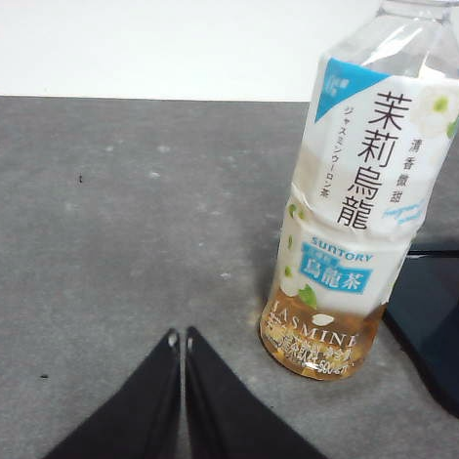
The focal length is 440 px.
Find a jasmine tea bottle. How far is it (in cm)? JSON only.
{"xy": [356, 195], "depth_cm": 19.5}
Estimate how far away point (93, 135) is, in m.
0.552
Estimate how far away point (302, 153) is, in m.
0.220
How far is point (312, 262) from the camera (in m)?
0.223
